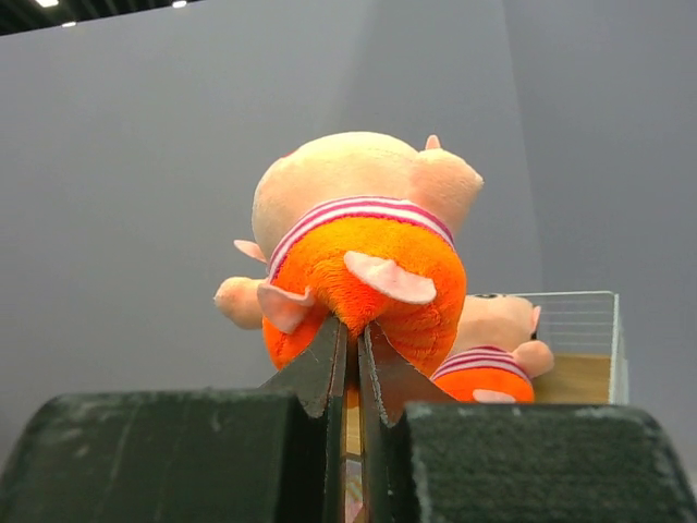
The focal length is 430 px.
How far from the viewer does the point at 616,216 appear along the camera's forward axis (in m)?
0.726

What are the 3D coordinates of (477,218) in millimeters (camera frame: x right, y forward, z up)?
(236, 840, 97)

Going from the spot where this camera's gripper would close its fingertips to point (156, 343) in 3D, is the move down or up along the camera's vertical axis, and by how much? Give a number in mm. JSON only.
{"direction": "down", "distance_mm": 102}

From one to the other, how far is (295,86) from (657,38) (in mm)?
519

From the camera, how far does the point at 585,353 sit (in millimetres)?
454

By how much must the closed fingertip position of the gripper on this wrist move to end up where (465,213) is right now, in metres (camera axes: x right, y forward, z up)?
(0.045, 0.025, 0.040)

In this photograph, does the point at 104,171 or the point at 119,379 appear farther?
the point at 119,379

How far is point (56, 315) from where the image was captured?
0.615 metres

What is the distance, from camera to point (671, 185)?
632 millimetres

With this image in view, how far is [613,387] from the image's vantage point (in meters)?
0.310

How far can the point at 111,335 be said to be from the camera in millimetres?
648

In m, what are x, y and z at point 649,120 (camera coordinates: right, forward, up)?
(0.435, 0.629, 0.220)

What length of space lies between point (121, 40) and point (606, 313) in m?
0.688

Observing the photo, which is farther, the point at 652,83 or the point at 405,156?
the point at 652,83

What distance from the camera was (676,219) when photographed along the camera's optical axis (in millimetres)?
641

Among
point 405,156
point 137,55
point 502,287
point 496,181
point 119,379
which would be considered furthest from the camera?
point 502,287

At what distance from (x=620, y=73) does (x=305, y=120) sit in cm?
48.8

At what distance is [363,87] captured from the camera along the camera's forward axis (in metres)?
0.705

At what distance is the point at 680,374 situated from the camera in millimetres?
703

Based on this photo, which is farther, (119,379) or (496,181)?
(496,181)

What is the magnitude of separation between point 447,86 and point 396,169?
0.665 metres

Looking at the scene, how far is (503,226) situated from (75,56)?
2.498ft

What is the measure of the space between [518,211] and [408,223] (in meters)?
0.791

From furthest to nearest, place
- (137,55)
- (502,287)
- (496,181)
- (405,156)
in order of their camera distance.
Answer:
(502,287) > (496,181) > (137,55) > (405,156)

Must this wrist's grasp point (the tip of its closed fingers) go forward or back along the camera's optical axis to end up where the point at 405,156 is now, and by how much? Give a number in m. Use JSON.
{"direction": "forward", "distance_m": 0.023}

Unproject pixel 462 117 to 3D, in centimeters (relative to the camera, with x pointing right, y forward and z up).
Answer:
(19.2, 77.9, 27.5)

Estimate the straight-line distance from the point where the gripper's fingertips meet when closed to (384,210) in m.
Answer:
0.040
